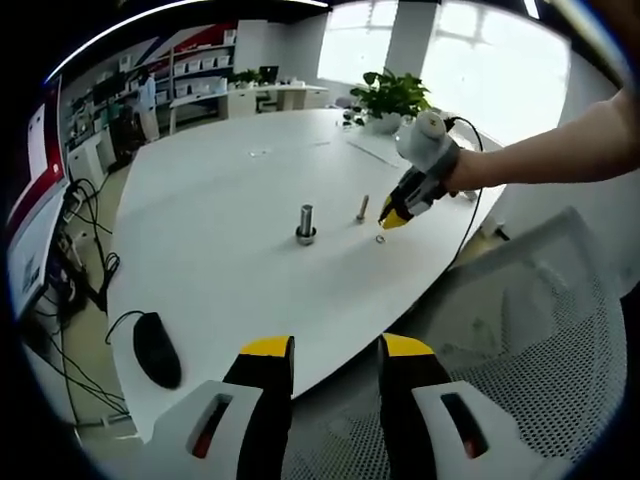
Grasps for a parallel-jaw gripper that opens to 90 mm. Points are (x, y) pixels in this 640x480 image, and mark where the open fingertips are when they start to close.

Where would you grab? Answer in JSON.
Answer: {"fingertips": [[295, 223], [316, 223]]}

